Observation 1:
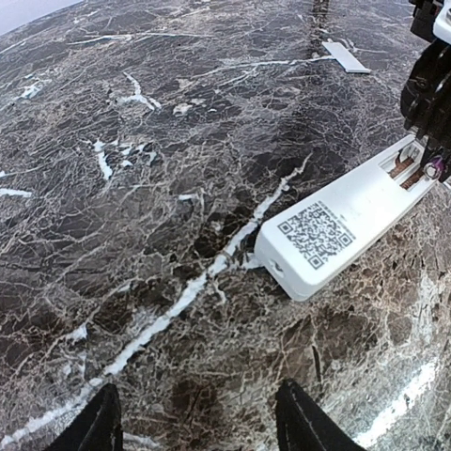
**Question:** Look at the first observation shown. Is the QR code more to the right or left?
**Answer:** Right.

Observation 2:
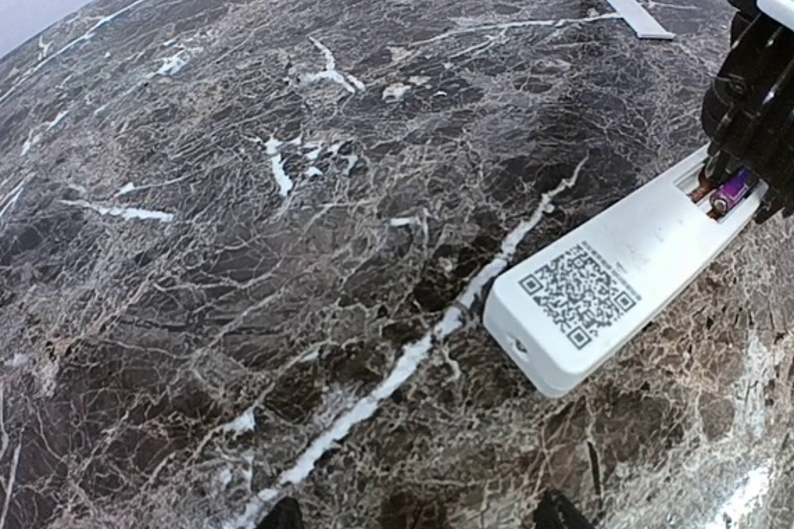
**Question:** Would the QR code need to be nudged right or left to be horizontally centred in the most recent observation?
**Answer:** Left.

